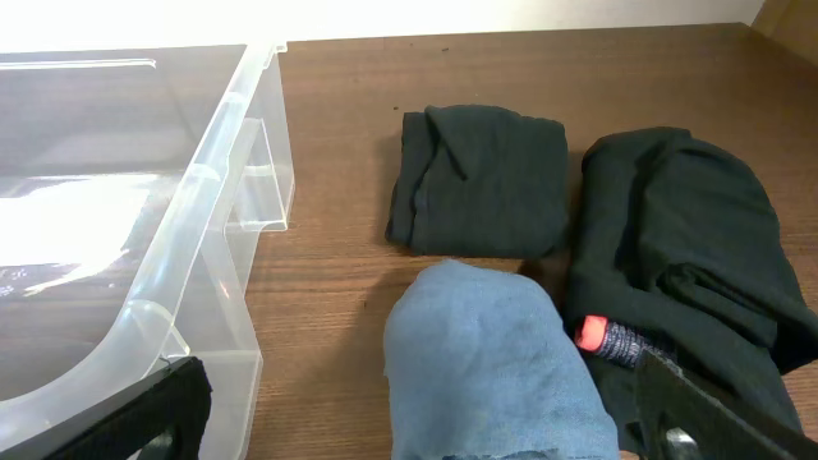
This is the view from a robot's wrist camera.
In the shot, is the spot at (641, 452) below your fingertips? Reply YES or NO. YES.
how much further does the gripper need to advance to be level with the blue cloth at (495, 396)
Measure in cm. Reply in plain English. 4 cm ahead.
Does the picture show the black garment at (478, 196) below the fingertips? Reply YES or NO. NO.
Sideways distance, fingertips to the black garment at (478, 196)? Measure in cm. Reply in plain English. About 5 cm right, I think.
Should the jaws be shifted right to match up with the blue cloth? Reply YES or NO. YES
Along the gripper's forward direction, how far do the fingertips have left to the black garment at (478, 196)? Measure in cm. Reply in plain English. Approximately 19 cm.
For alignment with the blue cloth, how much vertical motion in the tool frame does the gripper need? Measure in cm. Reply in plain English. Looks like 5 cm down.
